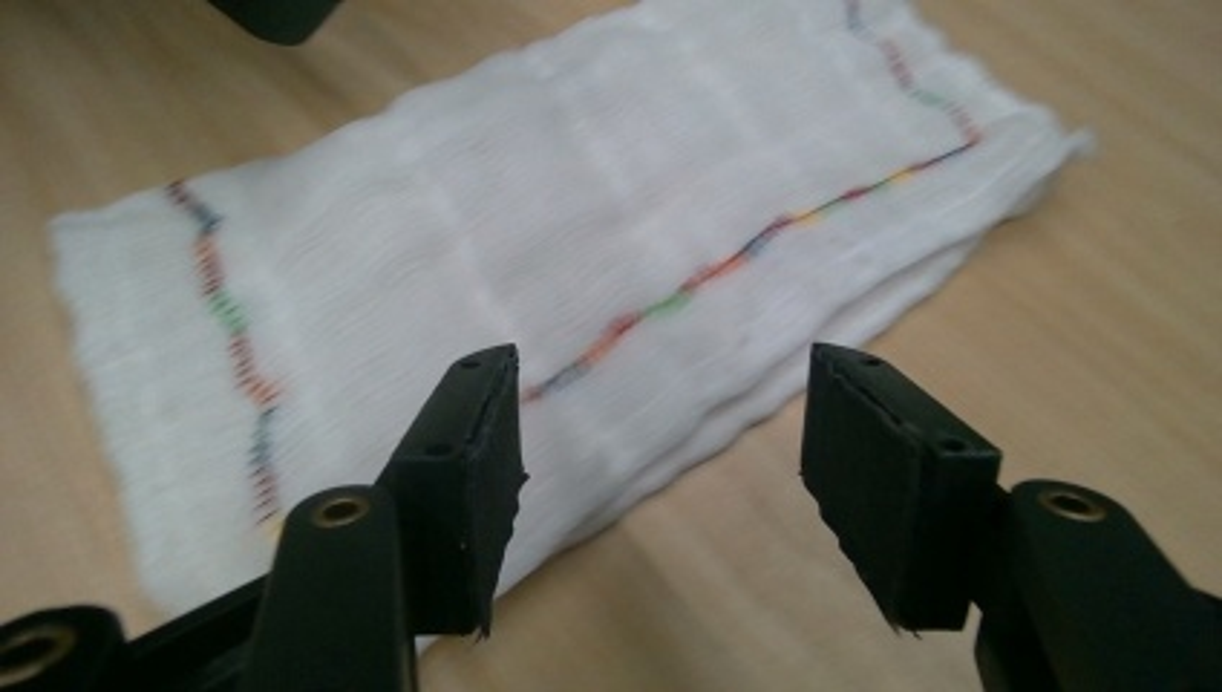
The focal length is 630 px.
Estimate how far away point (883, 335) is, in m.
0.179
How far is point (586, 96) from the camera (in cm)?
18.8
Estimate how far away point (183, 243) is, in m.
0.166
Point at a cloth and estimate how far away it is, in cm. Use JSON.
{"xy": [577, 217], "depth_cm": 16.9}
